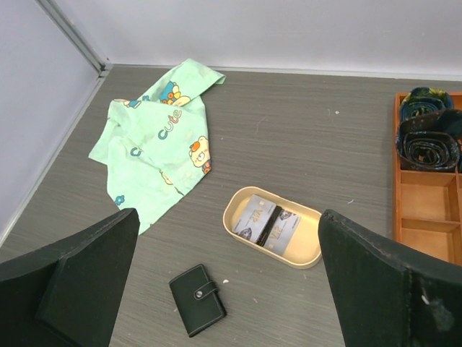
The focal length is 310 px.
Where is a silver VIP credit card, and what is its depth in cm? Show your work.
Location: (255, 213)
Endpoints: (243, 237), (264, 199)
Size in pixels = √((264 − 243)² + (237 − 199)²) = 43 px
Actual size ≈ 8.4 cm
Distance from the camera = focal length × actual size / size in pixels = 310 × 8.4 / 43 = 60.6 cm
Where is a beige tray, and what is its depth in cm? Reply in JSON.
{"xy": [300, 256], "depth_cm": 55.1}
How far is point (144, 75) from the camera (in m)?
0.92
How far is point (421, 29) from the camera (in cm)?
57.7
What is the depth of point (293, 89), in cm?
73.7
